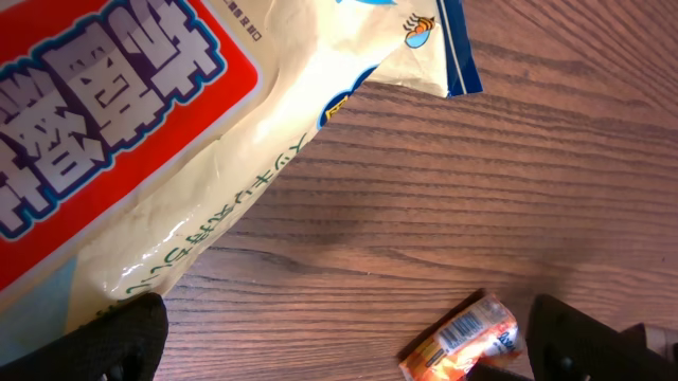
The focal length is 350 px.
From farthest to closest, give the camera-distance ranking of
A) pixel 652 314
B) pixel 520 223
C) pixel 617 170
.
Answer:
1. pixel 652 314
2. pixel 617 170
3. pixel 520 223

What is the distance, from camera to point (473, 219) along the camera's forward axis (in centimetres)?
19.2

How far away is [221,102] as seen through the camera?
0.234ft

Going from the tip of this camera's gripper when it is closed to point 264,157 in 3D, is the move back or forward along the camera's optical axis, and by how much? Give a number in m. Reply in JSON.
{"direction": "back", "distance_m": 0.018}

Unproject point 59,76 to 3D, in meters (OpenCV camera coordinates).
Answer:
(-0.057, -0.023, 0.069)

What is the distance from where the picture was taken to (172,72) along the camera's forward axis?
71 mm

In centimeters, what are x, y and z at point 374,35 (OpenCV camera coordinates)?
(0.8, -3.4, 7.6)

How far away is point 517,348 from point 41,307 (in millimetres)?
243

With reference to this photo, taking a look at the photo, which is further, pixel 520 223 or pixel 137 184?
pixel 520 223

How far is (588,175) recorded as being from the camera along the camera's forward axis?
22.5 centimetres

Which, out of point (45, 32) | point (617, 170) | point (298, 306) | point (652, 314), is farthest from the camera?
point (652, 314)

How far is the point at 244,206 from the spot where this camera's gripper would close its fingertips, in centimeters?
3.9

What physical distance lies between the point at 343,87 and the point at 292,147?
1.8 centimetres

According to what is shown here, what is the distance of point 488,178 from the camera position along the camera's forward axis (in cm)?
18.5

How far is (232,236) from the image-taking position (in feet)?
0.443

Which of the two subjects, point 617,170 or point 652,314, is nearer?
point 617,170

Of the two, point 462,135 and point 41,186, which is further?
point 462,135

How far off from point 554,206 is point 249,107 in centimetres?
22.0

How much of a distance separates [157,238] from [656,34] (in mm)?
275

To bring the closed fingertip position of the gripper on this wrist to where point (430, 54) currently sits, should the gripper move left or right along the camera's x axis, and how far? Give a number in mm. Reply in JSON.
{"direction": "right", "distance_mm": 27}

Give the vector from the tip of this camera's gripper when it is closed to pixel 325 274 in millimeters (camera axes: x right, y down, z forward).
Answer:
(-6, 6, 68)

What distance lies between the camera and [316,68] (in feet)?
0.234

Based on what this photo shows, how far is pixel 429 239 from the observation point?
0.184 metres

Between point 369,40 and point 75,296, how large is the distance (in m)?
0.083

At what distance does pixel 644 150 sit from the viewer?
9.60 inches

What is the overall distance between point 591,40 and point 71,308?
23.9 cm

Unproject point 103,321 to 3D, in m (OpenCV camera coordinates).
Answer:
(-0.051, 0.028, 0.073)
